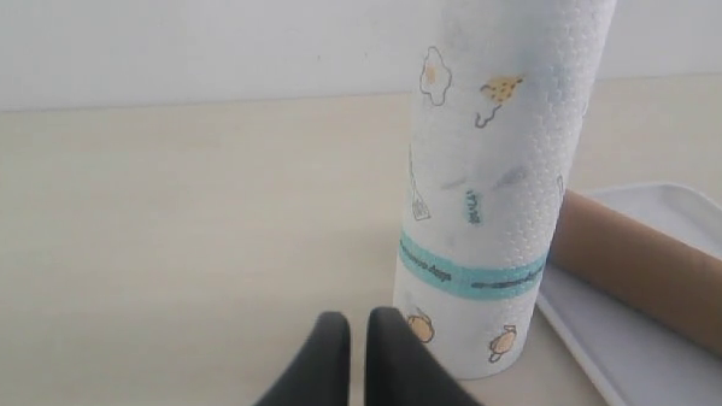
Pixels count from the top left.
For the roll at 498,163 versus the tube at 651,274 in the camera frame, the vertical direction is up.
The gripper is, relative to the tube at 651,274 in this image, on the left.
The horizontal direction the tube at 651,274 must move in the image to reach the roll at 498,163 is left.
